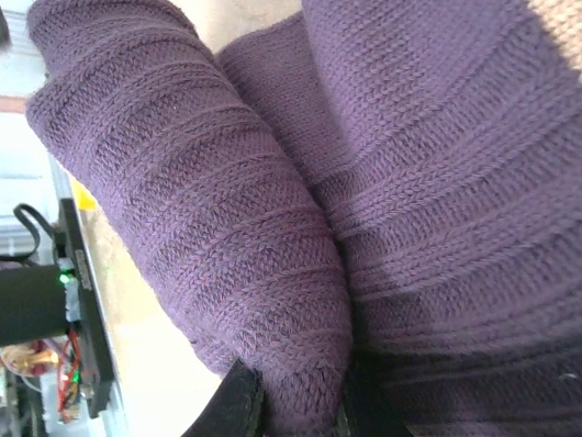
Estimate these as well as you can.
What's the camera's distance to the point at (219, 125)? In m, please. I'd estimate 0.083m.
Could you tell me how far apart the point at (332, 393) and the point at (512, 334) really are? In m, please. ~0.029m
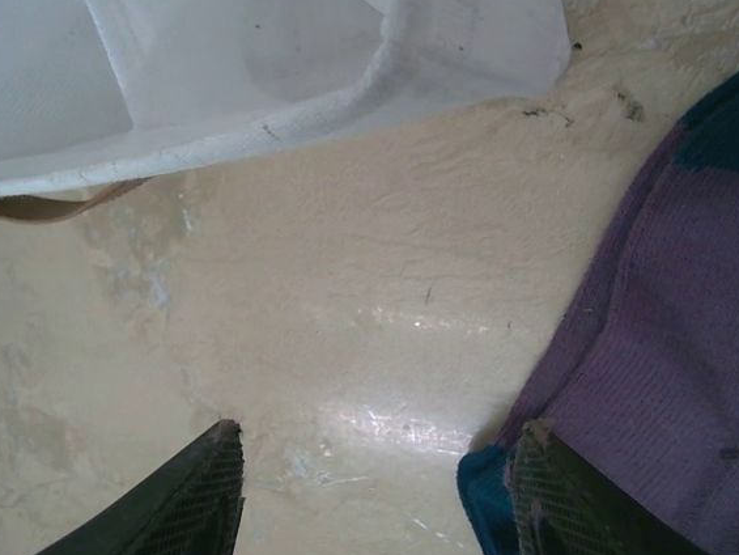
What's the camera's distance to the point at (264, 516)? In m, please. I'd estimate 0.255m.
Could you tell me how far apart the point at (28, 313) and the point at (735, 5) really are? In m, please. ~0.363m
